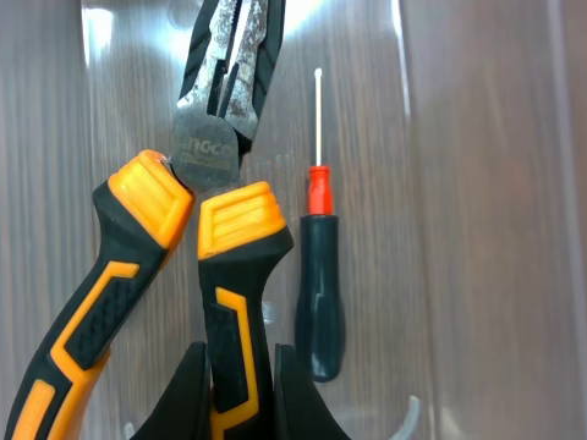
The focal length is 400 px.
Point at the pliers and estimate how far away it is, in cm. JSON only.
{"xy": [248, 410], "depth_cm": 7.9}
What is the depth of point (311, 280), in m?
0.182
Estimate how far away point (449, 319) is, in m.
0.201
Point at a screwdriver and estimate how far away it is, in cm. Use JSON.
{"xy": [318, 306], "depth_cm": 17.9}
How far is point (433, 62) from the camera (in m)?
0.204
